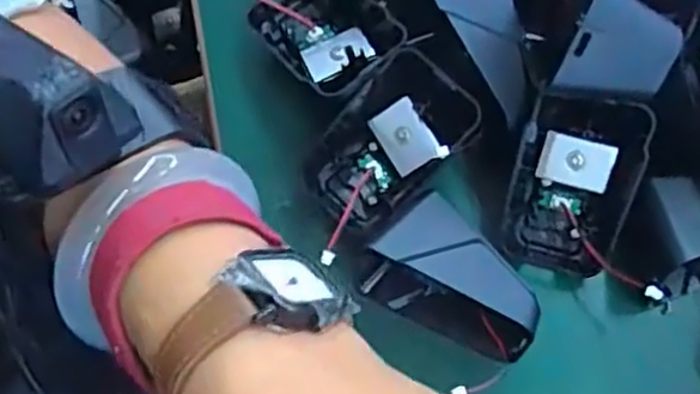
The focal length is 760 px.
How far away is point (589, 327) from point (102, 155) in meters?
0.214

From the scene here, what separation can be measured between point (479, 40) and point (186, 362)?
17.7cm

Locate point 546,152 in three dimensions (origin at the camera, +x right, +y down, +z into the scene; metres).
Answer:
(0.077, -0.017, 0.298)

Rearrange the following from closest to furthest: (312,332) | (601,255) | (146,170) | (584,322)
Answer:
(312,332), (146,170), (601,255), (584,322)

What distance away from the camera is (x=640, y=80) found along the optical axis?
0.860 feet

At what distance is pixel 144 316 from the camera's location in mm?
192

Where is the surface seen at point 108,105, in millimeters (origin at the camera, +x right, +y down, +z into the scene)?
(-61, -23, 195)

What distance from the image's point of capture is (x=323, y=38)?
1.079 feet

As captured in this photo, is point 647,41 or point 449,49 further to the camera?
point 449,49

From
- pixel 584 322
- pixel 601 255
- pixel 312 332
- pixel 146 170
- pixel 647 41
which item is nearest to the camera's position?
pixel 312 332

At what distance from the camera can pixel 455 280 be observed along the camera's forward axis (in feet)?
0.874

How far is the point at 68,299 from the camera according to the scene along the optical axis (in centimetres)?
21.9

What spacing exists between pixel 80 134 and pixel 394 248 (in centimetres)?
11.7

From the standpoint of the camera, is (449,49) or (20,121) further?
(449,49)

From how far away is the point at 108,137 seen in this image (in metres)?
0.201

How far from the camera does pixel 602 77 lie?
10.23 inches

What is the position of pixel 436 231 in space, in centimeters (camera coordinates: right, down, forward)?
(3.1, 1.3, 27.7)

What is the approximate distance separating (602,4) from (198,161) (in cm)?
13.9

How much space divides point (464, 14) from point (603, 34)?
0.063 metres

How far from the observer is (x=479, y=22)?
0.981ft

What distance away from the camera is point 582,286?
311 mm

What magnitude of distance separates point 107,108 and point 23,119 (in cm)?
1.9

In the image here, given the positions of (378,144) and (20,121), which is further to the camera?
(378,144)
